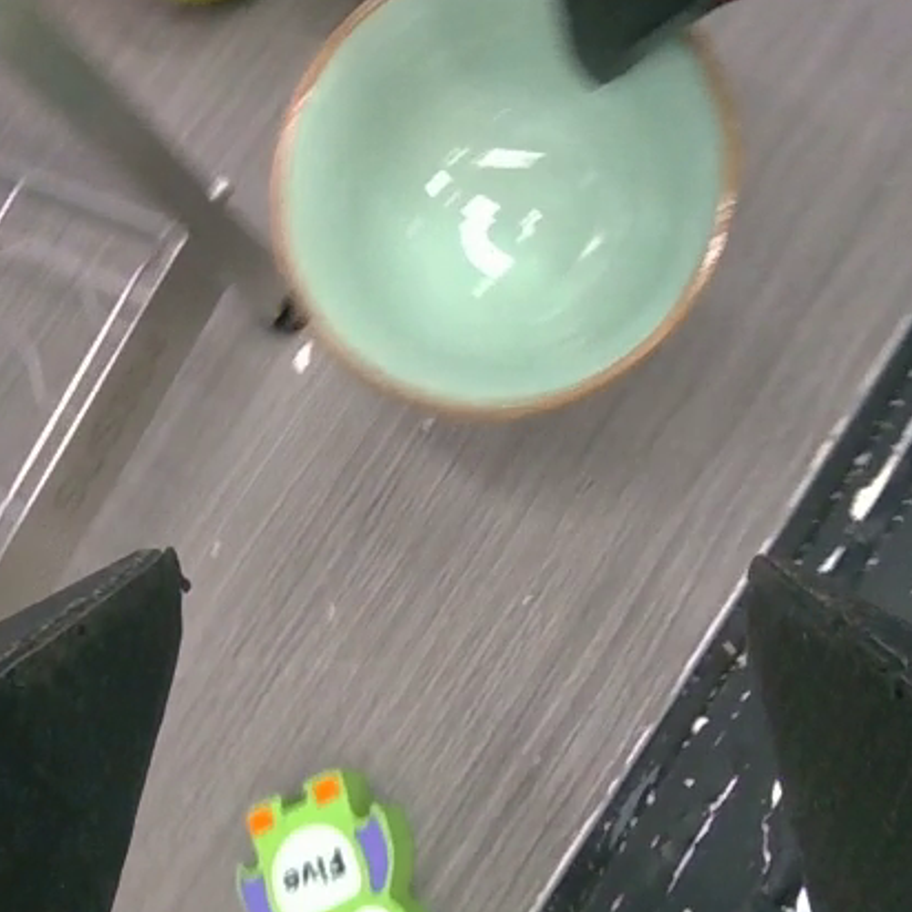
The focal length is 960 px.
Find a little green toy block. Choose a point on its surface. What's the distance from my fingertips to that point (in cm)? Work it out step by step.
Where the fingertips would meet: at (458, 583), depth: about 14.9 cm
Little green toy block: at (328, 899), depth: about 29.5 cm
Forward = object depth - fingertip depth = 29.5 - 14.9 = 14.6 cm
Right of the fingertips: about -4.3 cm
Down from the fingertips: about 11.6 cm
Straight-line distance = sqrt(forward^2 + right^2 + down^2) = sqrt(14.6^2 + (-4.3)^2 + 11.6^2) = 19.1 cm
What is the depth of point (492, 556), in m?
0.335
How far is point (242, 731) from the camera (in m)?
0.340
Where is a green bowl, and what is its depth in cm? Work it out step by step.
Pixel: (505, 195)
Opposite edges: (308, 75), (689, 302)
Size in pixels = sqrt((689 - 308)^2 + (302 - 75)^2) = 443 px
Actual size: about 11.8 cm
Distance = focal length * actual size / size in pixels = 960 * 11.8 / 443 = 25.6 cm
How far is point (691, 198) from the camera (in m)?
0.247
